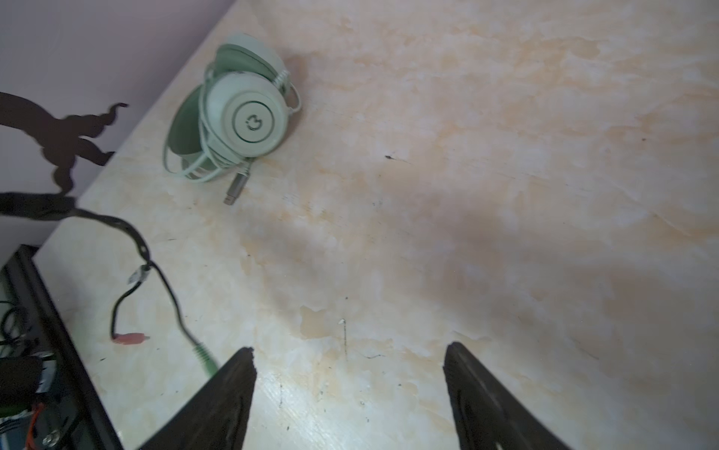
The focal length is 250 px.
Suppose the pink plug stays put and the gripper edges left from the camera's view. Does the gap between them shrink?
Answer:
Yes.
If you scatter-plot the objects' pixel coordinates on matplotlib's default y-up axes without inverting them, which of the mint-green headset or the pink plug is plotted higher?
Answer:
The pink plug.
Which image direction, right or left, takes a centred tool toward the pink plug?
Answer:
Left.
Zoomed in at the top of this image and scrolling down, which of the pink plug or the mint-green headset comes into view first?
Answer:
The mint-green headset.
